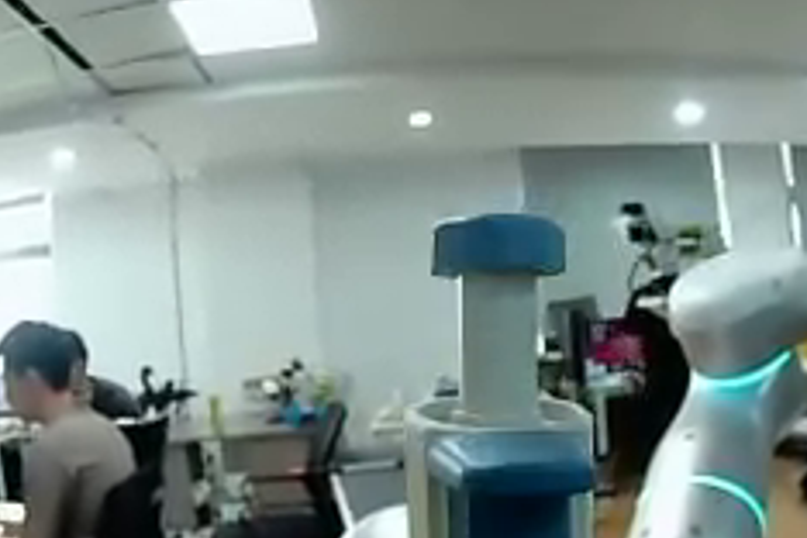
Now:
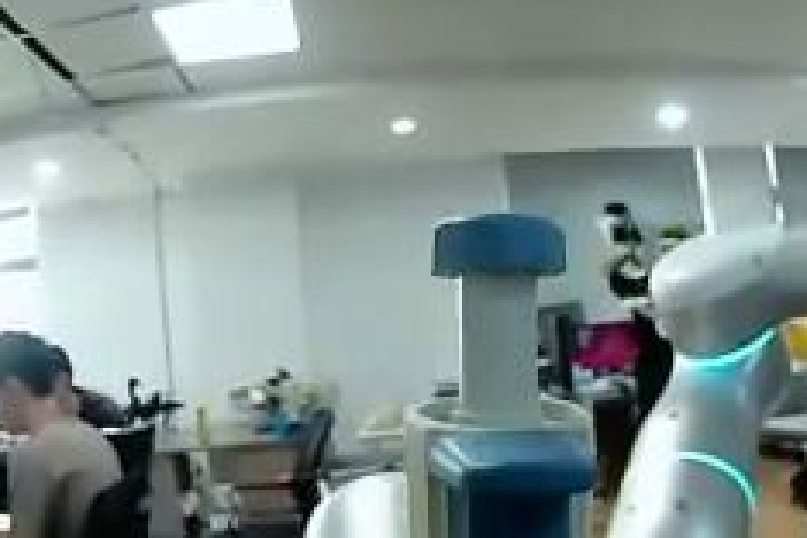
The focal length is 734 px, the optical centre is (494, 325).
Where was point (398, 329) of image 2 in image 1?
[410, 321]
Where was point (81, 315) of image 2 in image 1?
[94, 302]
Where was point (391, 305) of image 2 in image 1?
[404, 297]
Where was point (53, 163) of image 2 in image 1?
[69, 152]
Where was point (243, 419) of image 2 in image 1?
[256, 409]
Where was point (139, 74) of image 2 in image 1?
[157, 64]
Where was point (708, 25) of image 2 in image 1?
[726, 24]
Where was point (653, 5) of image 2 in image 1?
[671, 3]
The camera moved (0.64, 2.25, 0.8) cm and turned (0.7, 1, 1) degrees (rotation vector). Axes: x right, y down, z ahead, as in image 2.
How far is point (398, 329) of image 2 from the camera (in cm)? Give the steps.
In image 1: (410, 321)
Lens distortion: small
With the camera's turn undone = (410, 321) rotated by (-0.7, -1, -1) degrees = (397, 332)
Shift in y = 332 - 329 = 3 px, too small to triangulate
Estimated depth ≈ 516.5 cm
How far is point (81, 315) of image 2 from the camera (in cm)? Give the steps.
In image 1: (94, 302)
Lens distortion: too large to triangulate
Estimated depth ≈ 476.2 cm
